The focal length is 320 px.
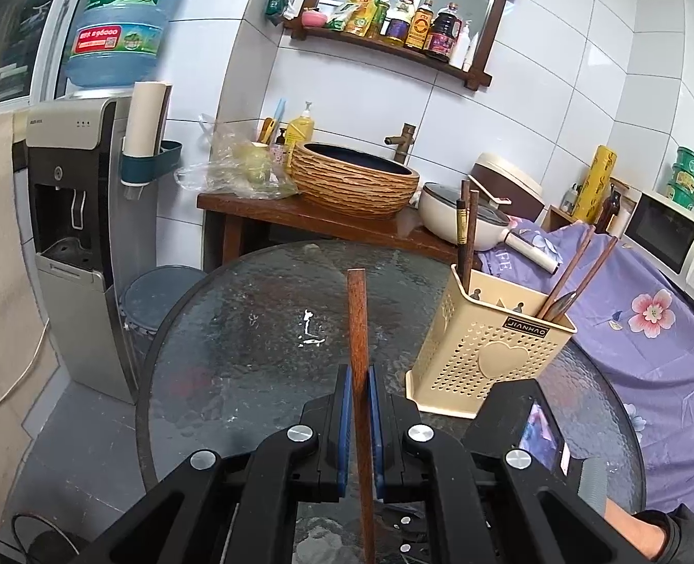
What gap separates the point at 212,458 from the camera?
0.064 metres

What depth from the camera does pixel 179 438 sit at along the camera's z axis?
0.231 metres

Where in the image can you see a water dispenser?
[75, 234]

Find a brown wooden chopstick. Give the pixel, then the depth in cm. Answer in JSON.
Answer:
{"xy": [357, 316], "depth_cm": 12.3}

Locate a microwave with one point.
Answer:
[680, 239]

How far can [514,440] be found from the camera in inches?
4.46

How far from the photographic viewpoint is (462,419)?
13.00 inches

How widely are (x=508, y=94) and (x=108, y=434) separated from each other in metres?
1.913

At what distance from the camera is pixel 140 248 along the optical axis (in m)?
0.777

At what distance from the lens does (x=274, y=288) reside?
47.3 cm

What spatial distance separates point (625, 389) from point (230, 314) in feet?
3.005

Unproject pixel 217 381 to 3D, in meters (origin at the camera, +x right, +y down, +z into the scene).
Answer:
(-0.137, 0.104, 0.301)

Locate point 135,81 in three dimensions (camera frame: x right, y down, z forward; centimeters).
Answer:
(-52.6, -49.5, 52.1)

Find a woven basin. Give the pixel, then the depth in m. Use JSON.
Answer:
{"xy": [355, 182], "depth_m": 0.758}

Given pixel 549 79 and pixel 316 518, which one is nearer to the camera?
pixel 316 518

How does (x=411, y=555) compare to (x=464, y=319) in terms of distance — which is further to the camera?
(x=464, y=319)

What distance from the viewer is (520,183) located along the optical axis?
3.044 feet

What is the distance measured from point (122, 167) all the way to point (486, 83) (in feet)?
3.905

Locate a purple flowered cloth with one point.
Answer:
(670, 336)

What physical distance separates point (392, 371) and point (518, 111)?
1.193 metres

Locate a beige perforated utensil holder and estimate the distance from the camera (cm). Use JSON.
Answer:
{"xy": [491, 351], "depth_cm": 27.8}

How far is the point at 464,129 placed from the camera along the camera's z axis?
3.469 ft

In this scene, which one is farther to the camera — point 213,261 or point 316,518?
point 213,261
